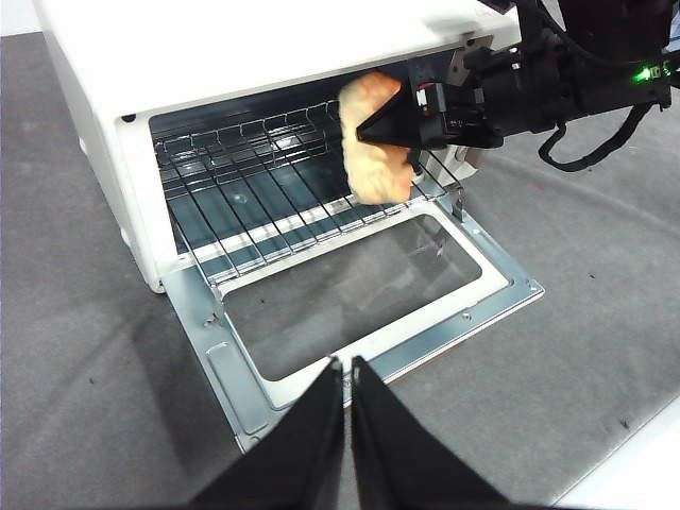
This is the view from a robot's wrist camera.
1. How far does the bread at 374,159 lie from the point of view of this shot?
I'd estimate 40.7 cm.
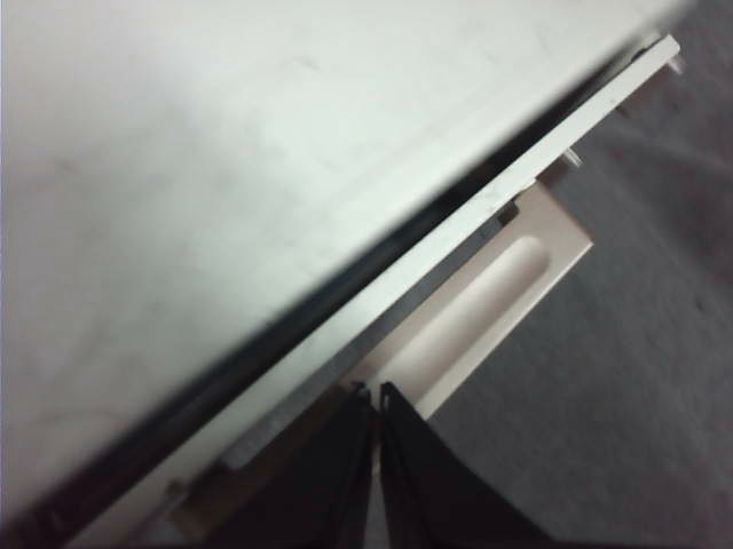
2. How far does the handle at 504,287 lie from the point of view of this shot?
I'd estimate 13.2 cm.
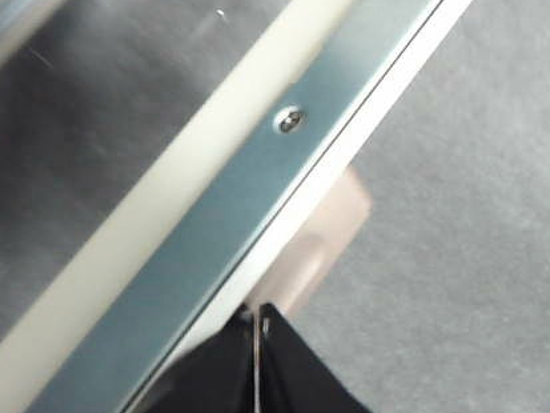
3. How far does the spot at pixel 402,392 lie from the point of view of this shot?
I'd estimate 25.7 cm.
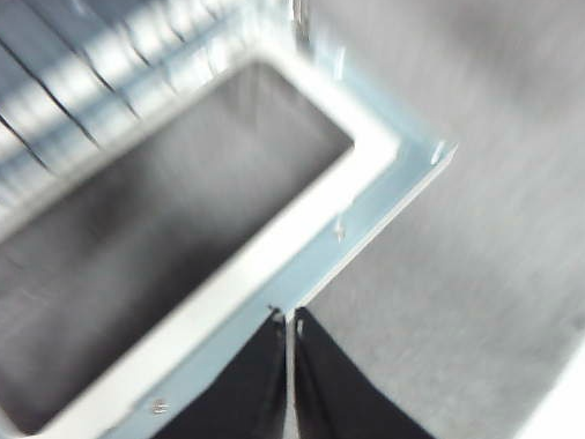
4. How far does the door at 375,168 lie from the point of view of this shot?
I'd estimate 29.6 cm.
